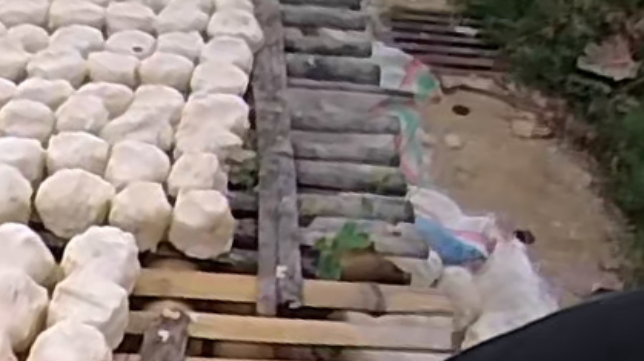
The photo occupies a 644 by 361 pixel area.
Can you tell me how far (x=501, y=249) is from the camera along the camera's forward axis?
143.8 cm

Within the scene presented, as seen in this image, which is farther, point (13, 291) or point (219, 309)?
point (219, 309)

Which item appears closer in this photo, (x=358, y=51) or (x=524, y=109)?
(x=358, y=51)

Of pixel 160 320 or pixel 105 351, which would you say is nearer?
pixel 105 351

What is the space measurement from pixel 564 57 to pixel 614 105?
0.199m

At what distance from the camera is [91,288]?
32.39 inches

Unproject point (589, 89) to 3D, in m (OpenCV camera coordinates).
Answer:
(0.687, -0.234, 2.501)

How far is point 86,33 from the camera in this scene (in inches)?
47.04

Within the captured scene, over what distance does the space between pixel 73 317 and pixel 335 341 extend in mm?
242

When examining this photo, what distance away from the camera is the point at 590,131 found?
2.378 metres

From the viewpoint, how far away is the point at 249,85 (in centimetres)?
117.3

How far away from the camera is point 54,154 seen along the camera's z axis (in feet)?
3.195

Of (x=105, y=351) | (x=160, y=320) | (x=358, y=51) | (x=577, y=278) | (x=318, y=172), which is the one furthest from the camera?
(x=577, y=278)

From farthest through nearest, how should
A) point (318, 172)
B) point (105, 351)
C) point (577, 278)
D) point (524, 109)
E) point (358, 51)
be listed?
point (524, 109)
point (577, 278)
point (358, 51)
point (318, 172)
point (105, 351)

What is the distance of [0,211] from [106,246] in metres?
0.123

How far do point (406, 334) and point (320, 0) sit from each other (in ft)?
2.199

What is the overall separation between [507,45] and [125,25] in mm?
1629

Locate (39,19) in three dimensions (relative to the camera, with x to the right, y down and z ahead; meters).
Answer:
(-0.370, -0.211, 1.223)

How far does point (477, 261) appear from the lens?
140.5cm

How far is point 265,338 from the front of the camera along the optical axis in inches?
34.10

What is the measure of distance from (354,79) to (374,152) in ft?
0.604

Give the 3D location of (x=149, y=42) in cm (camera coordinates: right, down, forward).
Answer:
(-21.9, -17.6, 120.1)

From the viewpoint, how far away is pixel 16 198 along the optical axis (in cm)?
91.2
